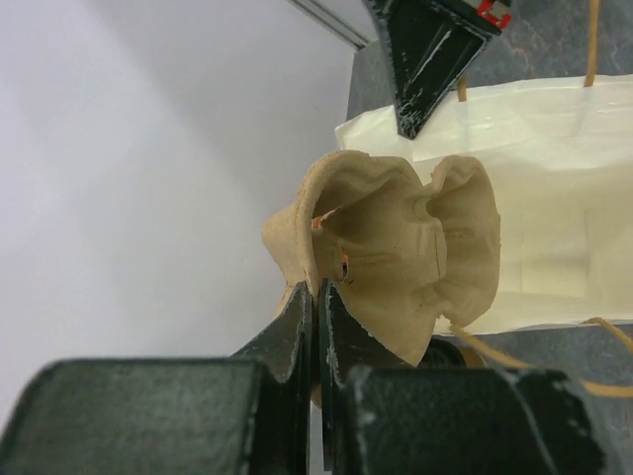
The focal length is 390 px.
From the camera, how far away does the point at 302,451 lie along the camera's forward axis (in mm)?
68

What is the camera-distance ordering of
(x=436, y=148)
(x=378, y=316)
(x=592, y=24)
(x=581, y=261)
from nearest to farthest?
(x=378, y=316) → (x=436, y=148) → (x=581, y=261) → (x=592, y=24)

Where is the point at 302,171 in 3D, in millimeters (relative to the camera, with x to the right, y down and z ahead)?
(-44, -148, 855)

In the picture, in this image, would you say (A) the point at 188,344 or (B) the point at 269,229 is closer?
(B) the point at 269,229

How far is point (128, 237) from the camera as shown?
62.7 cm

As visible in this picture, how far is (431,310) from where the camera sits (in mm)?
212

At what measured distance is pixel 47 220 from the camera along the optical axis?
56.2 cm

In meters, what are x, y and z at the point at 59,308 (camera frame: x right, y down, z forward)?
(-0.386, 0.102, 0.565)

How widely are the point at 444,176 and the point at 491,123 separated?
10.0 centimetres

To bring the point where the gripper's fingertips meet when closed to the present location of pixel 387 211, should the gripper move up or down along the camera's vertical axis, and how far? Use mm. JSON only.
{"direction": "up", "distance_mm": 33}

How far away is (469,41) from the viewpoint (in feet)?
0.77

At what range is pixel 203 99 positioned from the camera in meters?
0.72

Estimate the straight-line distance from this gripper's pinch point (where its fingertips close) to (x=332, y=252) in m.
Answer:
0.05

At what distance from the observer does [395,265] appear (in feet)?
0.66

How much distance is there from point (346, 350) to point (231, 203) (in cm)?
69.5

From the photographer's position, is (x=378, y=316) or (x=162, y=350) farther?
(x=162, y=350)

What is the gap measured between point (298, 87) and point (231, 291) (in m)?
0.47

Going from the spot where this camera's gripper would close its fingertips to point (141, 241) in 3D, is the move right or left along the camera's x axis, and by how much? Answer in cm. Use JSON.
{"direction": "left", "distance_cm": 29.8}

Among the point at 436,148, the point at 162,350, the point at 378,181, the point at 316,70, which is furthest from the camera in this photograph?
the point at 316,70

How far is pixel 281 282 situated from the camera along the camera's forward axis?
80.8cm

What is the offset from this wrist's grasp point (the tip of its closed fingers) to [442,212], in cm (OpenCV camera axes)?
(7.9, -3.6, 10.1)

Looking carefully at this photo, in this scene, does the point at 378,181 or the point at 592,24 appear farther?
the point at 592,24

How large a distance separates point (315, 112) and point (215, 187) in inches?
12.23

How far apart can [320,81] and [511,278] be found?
69.1 cm

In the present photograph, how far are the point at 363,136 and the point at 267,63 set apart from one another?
61.4 centimetres

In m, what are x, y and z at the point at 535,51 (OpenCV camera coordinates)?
(0.332, -0.291, 0.596)

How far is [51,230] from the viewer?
0.56 meters
